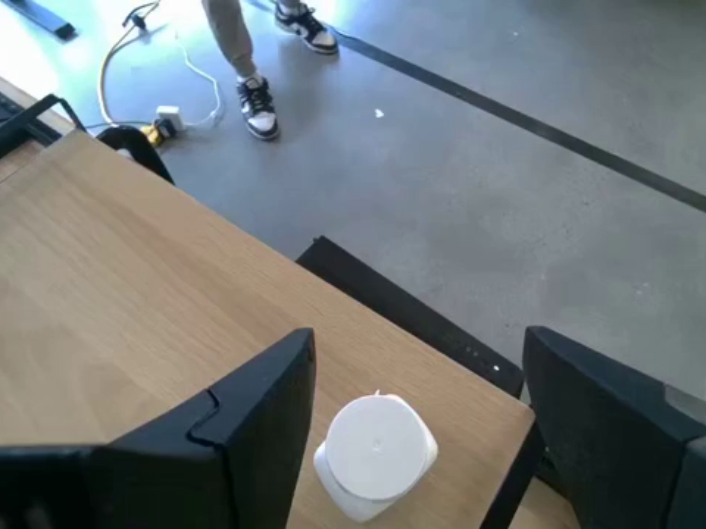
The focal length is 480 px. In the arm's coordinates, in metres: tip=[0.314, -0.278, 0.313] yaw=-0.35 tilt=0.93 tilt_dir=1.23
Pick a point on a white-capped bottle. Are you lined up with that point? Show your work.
White-capped bottle: at (375, 448)
Spot straight below the gripper: (411, 436)
Offset right in the picture ≈ -0.014 m
Offset up in the picture ≈ -0.005 m
Picture right, in the arm's axes = (cos(yaw), sin(yaw)) = (cos(-0.35), sin(-0.35)) = (0.939, -0.343)
Picture up, in the arm's axes = (-sin(yaw), cos(yaw)) = (0.343, 0.939)
Move = offset right · picture right + offset up · picture up = -0.014 · (0.939, -0.343) + (-0.005) · (0.343, 0.939) = (-0.015, 0.000) m
New position = tip + move = (0.314, -0.278) + (-0.015, 0.000) = (0.299, -0.278) m
Distance to move = √((-0.015)² + 0.000²) = 0.015 m
Lined up (within 0.02 m)? 0.015 < 0.02, so yes
